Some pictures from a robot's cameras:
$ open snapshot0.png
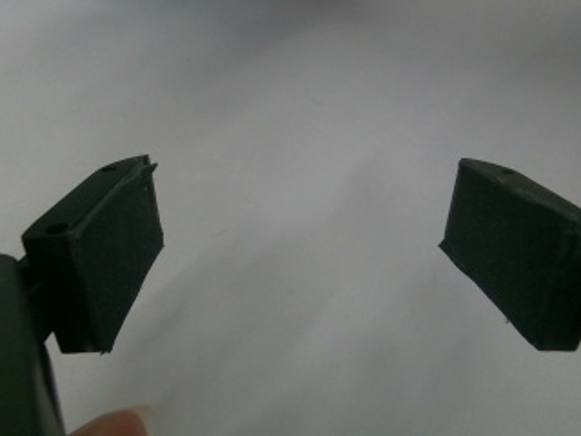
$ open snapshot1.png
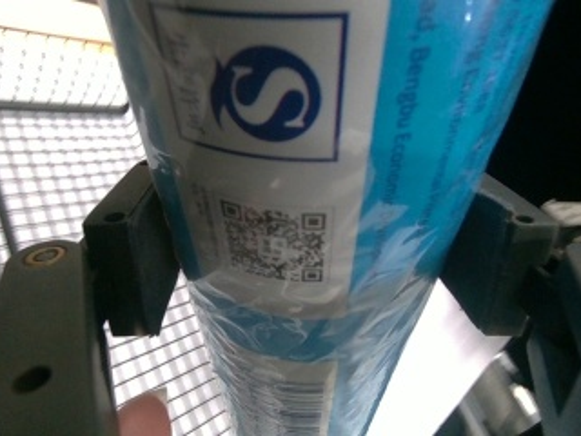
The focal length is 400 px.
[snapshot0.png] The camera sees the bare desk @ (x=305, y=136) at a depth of six inches.
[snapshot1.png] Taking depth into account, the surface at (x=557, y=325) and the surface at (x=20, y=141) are fourteen inches apart.
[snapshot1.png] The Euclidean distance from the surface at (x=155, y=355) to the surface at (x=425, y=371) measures thirteen inches.
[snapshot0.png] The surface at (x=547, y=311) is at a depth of three inches.
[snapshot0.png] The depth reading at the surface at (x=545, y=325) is three inches.
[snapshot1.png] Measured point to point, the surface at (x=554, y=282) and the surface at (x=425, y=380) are seventeen inches apart.
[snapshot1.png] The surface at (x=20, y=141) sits twelve inches from the camera.
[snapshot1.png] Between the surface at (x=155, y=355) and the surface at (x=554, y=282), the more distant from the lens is the surface at (x=155, y=355).
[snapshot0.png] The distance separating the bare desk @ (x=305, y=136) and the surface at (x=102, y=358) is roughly four inches.
